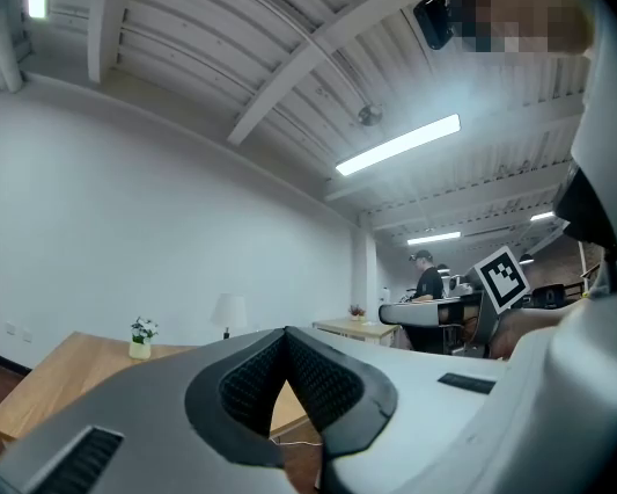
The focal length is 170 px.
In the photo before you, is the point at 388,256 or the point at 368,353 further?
the point at 388,256

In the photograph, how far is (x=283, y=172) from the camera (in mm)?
1743

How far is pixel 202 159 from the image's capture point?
121.4cm

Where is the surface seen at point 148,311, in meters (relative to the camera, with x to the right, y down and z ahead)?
(-1.055, 0.461, 0.868)

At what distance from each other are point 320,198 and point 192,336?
1973 millimetres

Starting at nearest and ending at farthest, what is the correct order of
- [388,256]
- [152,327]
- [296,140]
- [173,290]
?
[152,327] < [173,290] < [296,140] < [388,256]

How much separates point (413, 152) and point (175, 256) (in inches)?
95.30

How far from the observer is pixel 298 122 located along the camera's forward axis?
4.418 ft

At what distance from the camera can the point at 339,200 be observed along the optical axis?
2.558m

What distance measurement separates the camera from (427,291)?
1.422 metres

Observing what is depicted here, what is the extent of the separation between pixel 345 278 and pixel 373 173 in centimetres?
149.7

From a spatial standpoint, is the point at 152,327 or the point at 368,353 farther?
the point at 152,327

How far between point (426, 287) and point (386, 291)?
1.673m

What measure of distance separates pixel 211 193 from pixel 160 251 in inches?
24.26

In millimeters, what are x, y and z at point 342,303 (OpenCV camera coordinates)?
(482, 798, 2448)

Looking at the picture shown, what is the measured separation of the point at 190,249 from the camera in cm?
113.1

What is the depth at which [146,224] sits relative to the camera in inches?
36.01

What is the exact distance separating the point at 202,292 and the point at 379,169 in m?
2.119

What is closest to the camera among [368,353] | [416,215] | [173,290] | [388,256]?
[368,353]

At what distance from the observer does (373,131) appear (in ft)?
4.650

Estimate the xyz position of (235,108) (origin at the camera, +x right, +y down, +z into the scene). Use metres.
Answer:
(-0.602, -1.192, 1.158)

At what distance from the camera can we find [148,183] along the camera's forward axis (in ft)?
3.025
